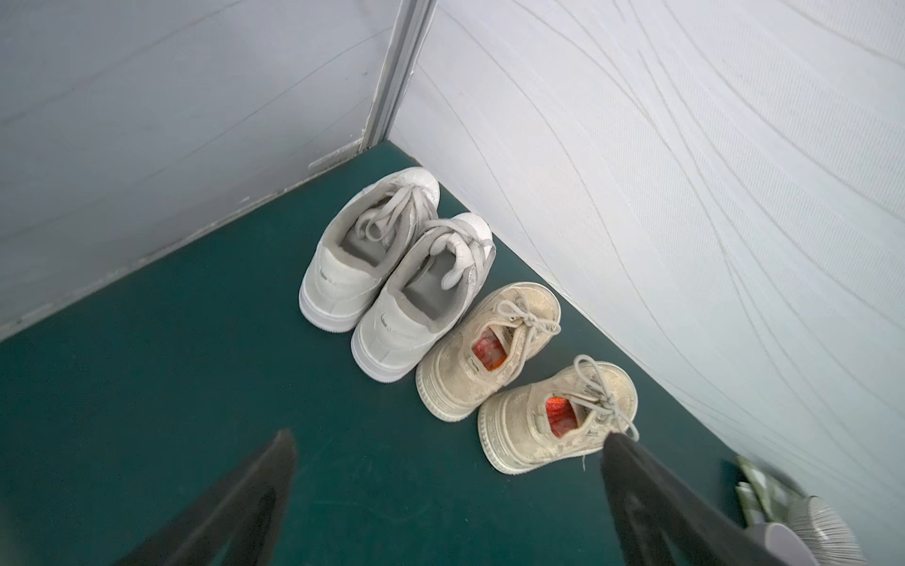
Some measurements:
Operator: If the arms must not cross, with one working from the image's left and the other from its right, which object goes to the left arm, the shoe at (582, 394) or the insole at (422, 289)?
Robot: The insole.
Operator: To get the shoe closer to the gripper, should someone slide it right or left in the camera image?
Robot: Left.
